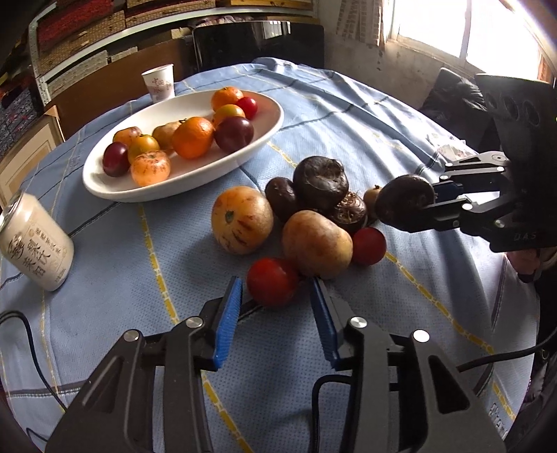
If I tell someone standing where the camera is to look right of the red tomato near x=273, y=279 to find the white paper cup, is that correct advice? no
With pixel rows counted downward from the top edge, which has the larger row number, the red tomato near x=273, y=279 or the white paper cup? the red tomato
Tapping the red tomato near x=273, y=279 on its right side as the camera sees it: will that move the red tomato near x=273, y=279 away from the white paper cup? no
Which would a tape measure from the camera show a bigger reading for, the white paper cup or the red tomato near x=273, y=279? the white paper cup
